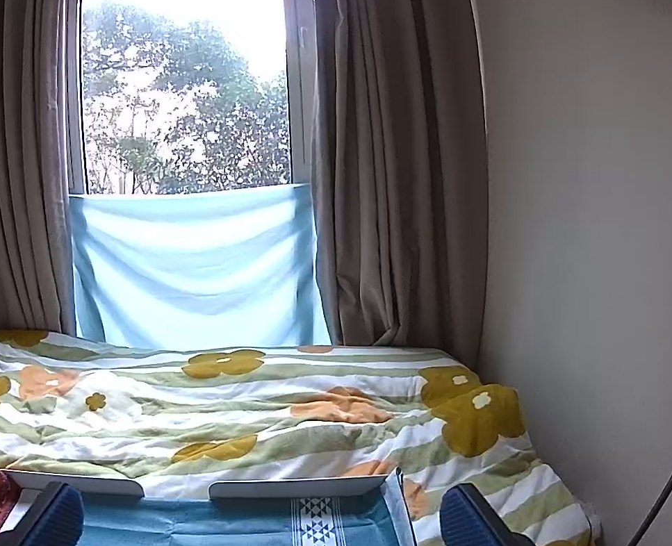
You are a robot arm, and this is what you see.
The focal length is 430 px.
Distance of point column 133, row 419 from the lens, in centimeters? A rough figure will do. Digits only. 102
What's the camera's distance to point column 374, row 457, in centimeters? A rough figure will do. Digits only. 92
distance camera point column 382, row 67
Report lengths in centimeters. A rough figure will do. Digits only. 137
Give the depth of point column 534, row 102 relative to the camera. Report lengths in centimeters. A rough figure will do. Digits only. 117
